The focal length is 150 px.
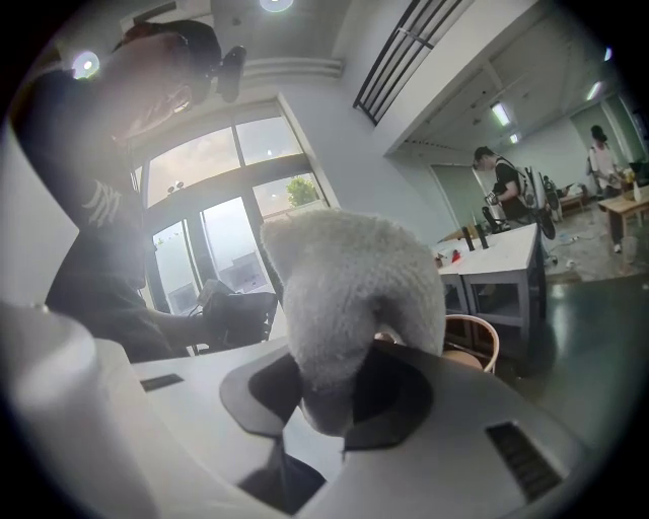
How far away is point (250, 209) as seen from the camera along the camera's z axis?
1.820 meters

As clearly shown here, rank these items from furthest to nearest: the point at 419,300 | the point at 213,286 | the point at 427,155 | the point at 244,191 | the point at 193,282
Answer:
1. the point at 427,155
2. the point at 244,191
3. the point at 193,282
4. the point at 213,286
5. the point at 419,300

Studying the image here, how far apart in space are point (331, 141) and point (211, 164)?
1789mm

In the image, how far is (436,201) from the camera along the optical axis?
2.396 metres

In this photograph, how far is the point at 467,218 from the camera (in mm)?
2742

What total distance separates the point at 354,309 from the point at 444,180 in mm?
4033

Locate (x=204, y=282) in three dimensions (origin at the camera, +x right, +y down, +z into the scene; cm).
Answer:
(-149.9, 27.7, 152.9)

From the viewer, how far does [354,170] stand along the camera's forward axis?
6.392 ft

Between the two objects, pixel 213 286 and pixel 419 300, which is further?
pixel 213 286

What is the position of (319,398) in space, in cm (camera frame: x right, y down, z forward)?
(-0.5, 7.8, 6.8)

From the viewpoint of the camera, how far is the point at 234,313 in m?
0.234

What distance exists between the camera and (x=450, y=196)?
2.619 metres

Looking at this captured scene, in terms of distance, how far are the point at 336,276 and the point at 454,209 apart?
12.412 feet

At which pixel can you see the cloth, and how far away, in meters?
(350, 294), 0.066 meters

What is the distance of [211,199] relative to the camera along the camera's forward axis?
1652 millimetres

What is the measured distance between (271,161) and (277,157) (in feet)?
0.389

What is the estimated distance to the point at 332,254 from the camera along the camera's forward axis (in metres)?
0.069

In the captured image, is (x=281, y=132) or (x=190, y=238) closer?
(x=190, y=238)
